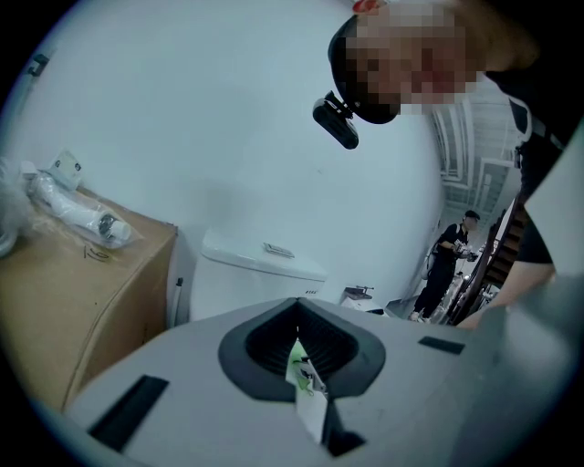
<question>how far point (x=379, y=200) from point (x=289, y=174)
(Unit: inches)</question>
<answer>approx. 23.4 inches</answer>
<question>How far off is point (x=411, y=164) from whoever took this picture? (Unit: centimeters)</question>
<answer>approx. 84.4 centimeters</answer>
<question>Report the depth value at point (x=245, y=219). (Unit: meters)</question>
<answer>approx. 0.445 meters</answer>
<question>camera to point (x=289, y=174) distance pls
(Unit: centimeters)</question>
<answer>approx. 46.6 centimeters</answer>
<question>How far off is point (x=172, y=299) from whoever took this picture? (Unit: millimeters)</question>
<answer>approx. 381 millimeters</answer>
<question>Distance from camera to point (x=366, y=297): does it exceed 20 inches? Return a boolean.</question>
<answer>true</answer>
